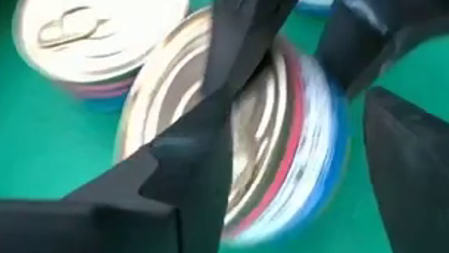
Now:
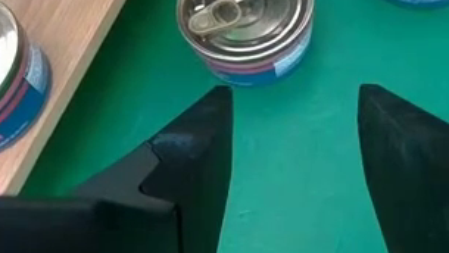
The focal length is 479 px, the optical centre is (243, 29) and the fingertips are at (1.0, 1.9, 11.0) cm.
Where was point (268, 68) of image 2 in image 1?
[124, 90]
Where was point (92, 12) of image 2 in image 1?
out of view
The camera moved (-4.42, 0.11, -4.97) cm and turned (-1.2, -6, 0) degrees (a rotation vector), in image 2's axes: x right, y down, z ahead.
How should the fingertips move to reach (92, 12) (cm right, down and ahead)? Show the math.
Match in image 1: out of view, so can't triangulate
Depth ~ 30.4 cm
Right of the camera = (x - centre x) * depth / focal length = (92 - 243) * 30.4 / 479 = -9.6 cm
Down from the camera = (y - centre y) * depth / focal length = (12 - 29) * 30.4 / 479 = -1.1 cm
Offset = (right, down, depth) - fingertips = (-9.6, -1.1, 30.4) - (1.0, 1.9, 11.0) = (-10.6, -3.0, 19.4) cm
Between the fingers? no
